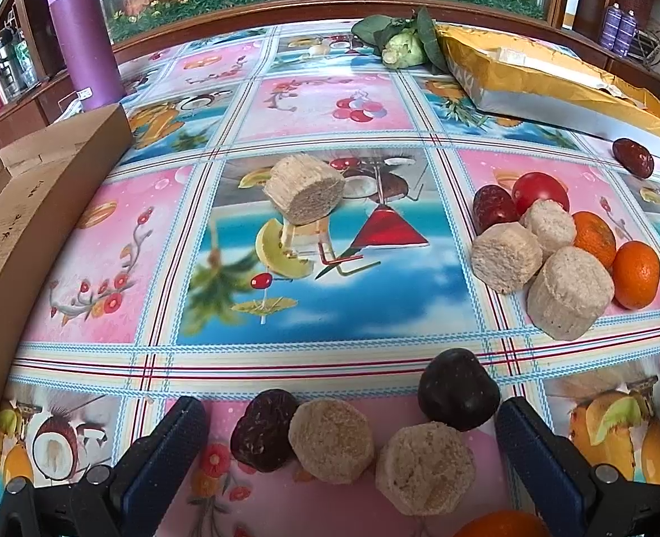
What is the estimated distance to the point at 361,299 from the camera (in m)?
0.138

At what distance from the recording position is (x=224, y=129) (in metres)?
0.238

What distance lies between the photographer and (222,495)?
9.2cm

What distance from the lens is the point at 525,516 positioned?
0.212 ft

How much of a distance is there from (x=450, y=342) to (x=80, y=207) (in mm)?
237

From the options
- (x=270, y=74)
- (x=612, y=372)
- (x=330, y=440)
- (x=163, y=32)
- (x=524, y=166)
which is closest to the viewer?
(x=330, y=440)

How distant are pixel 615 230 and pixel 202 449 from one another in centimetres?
24.5

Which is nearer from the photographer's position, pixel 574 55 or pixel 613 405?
pixel 613 405

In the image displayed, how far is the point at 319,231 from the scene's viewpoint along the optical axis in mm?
164

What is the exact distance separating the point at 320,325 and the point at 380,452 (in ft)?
0.182

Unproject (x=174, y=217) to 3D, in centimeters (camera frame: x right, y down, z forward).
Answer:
(-8.7, -3.0, 17.9)

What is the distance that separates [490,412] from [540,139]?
22.7 cm

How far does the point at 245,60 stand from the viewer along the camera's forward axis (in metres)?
0.358

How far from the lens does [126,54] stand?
3.076ft

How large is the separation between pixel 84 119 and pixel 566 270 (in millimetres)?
347

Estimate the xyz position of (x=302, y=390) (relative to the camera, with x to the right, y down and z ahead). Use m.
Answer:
(-0.010, 0.043, 0.116)

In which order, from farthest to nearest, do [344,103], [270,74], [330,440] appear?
[270,74] > [344,103] > [330,440]

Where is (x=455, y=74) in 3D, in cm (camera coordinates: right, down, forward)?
(11.5, -18.7, 27.6)

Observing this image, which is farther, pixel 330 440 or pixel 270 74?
pixel 270 74

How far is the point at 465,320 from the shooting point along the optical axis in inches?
5.08

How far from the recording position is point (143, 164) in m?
0.219

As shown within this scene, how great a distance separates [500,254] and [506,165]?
0.103 meters

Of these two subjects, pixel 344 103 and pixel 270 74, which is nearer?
pixel 344 103
